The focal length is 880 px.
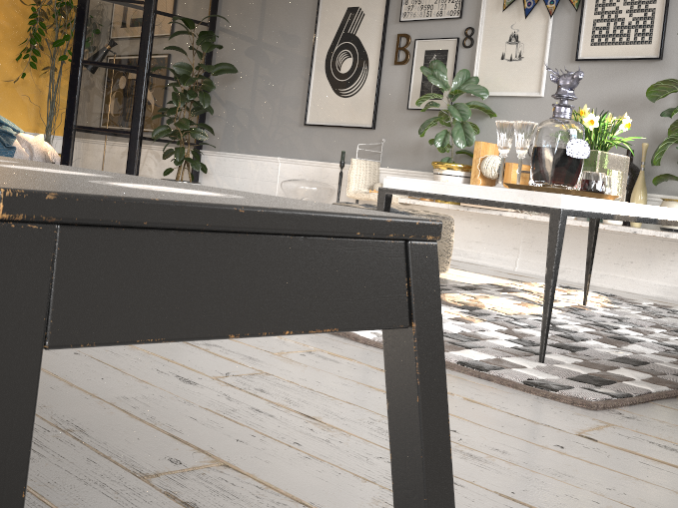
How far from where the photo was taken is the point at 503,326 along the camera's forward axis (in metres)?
3.17

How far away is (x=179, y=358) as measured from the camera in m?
2.19

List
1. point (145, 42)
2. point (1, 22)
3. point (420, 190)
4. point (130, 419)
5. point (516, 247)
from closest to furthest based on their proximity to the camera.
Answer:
point (130, 419) → point (420, 190) → point (516, 247) → point (145, 42) → point (1, 22)

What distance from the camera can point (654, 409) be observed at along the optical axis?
2.20 meters

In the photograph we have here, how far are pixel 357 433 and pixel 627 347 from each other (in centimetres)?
164

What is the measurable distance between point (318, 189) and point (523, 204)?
4.24 m

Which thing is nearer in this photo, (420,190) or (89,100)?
(420,190)

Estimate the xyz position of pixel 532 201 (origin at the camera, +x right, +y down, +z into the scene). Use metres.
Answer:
(0.57, -0.16, 2.60)

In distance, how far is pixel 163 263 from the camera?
572mm

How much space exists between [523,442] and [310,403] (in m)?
0.45

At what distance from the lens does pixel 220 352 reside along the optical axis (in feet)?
7.57

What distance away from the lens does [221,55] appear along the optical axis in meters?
8.28

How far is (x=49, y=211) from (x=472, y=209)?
5345 millimetres

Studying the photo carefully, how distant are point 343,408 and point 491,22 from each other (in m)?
4.66

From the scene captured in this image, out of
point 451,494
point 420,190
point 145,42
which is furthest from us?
point 145,42

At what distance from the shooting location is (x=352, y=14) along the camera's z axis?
6985mm

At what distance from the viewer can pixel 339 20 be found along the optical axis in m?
7.10

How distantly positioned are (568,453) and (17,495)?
1.41 meters

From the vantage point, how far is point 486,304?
12.1ft

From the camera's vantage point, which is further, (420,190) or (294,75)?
(294,75)

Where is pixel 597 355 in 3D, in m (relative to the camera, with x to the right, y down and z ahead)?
(0.82, 0.32, 2.81)

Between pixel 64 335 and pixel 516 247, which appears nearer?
pixel 64 335

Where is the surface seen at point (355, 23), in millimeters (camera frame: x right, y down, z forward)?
(135, -1844, 6958)
